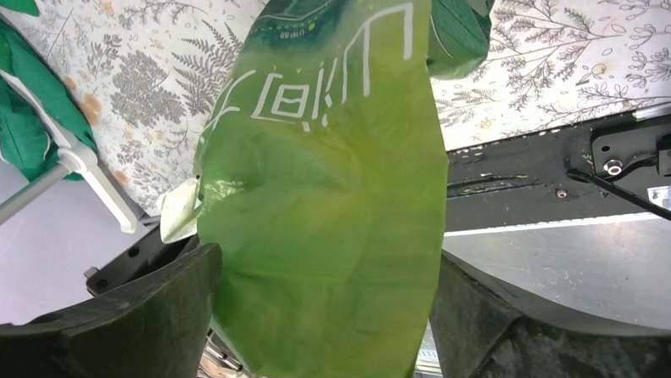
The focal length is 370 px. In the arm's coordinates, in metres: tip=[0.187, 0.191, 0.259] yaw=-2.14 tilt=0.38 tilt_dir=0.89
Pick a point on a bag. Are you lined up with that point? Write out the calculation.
Bag: pixel (332, 212)
Spot straight below the gripper: (319, 253)
Gap right in the picture ≈ 0.003 m
Gap up in the picture ≈ 0.022 m
Picture right, in the arm's axes = (cos(yaw), sin(yaw)) = (cos(-2.14), sin(-2.14)) = (-0.539, -0.842)
Picture up, in the arm's axes = (-sin(yaw), cos(yaw)) = (0.842, -0.539)
Move = gap right × picture right + gap up × picture up = 0.003 × (-0.539, -0.842) + 0.022 × (0.842, -0.539) = (0.017, -0.014) m
Goal = tip + move = (0.187, 0.191) + (0.017, -0.014) = (0.204, 0.177) m
Length of the move = √(0.017² + (-0.014)²) = 0.022 m
Lined up (within 0.02 m)? 0.022 ≥ 0.02, so no
